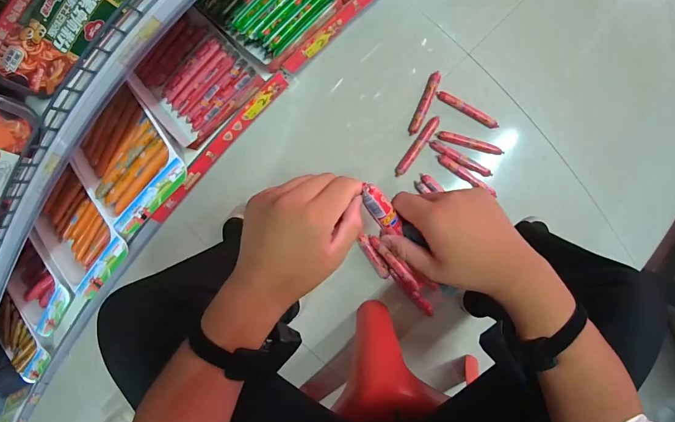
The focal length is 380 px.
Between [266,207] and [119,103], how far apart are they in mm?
593

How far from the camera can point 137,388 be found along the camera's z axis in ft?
1.27

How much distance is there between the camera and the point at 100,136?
70.4cm

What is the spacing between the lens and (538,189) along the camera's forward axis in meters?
0.85

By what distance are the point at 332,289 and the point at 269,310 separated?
557 millimetres

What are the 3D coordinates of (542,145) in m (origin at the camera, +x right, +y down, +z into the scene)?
(0.526, -0.166, 0.848)

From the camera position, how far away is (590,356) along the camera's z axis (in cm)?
27.4

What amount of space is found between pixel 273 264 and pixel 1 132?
0.38 m

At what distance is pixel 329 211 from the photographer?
30.7cm

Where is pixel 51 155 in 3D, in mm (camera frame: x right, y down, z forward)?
(-381, -75, 391)

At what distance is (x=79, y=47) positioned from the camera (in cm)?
34.3

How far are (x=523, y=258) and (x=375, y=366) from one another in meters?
0.45

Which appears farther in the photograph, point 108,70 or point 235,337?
point 108,70

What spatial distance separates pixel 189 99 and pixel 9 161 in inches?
15.92

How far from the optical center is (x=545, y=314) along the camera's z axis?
0.29 meters

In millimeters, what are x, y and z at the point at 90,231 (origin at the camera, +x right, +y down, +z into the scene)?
(-572, 46, 732)

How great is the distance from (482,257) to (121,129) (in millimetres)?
740

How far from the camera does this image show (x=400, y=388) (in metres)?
0.61

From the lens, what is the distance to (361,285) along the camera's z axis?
0.87 meters
